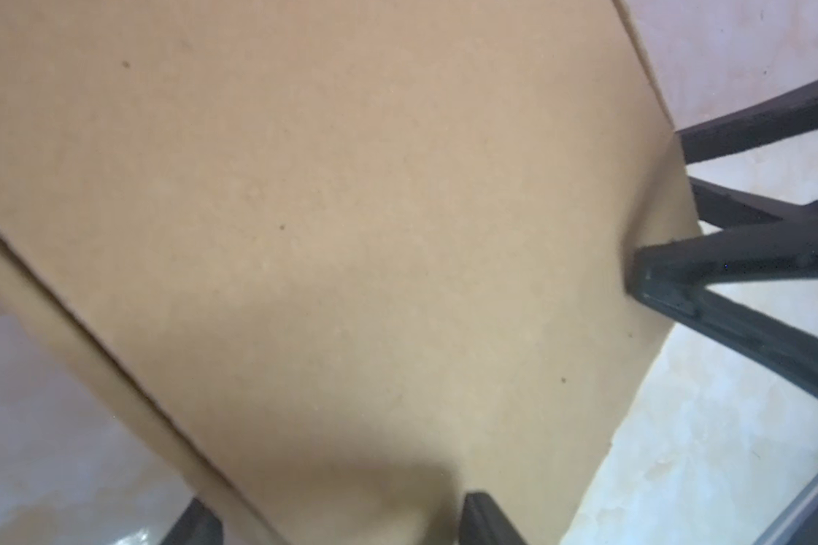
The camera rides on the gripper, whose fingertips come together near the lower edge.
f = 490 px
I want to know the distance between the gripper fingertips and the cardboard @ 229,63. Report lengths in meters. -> 0.081 m.
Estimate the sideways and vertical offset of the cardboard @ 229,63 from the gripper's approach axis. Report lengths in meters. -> Left by 0.017 m, up by 0.076 m.
